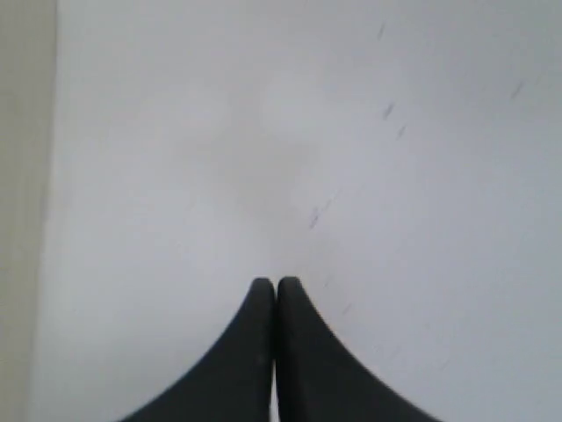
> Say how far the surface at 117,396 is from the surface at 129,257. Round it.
approximately 6 inches
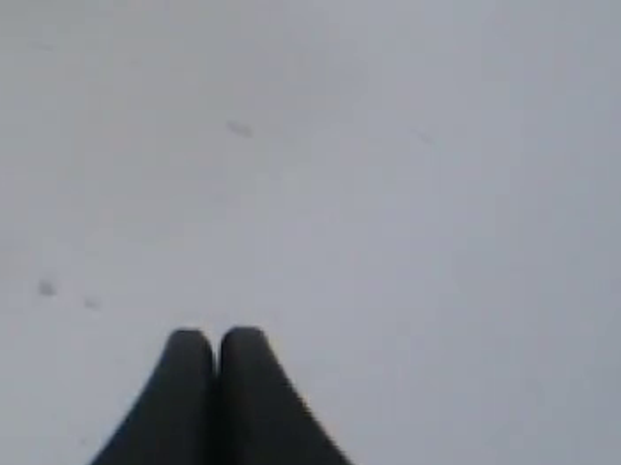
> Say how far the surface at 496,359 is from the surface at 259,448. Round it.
approximately 14 inches
